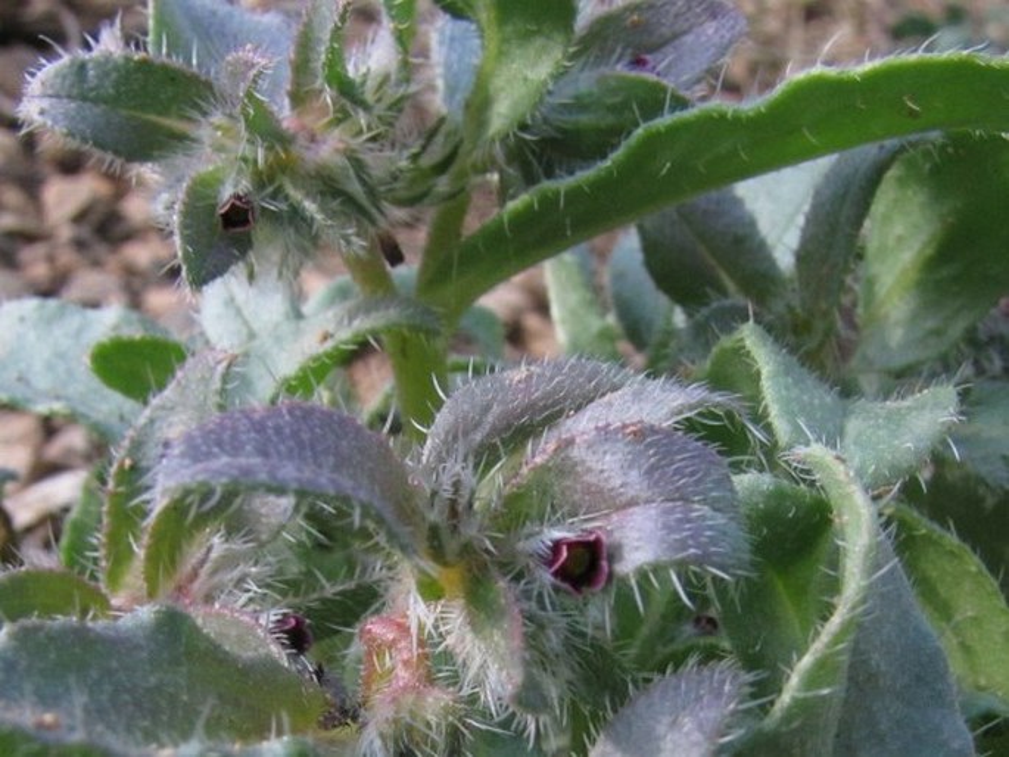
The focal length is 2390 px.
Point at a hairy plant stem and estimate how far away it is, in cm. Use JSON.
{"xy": [404, 349], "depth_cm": 22.4}
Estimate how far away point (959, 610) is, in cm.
20.1
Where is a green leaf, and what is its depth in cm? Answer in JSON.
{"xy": [274, 467], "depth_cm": 16.2}
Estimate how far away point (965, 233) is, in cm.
22.9
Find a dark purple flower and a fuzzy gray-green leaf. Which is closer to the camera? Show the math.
Dark purple flower: pixel (579, 561), depth ≈ 17.2 cm
Fuzzy gray-green leaf: pixel (120, 103), depth ≈ 20.3 cm
Depths: 17.2 < 20.3
Closer to the camera: dark purple flower
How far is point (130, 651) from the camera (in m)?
0.173
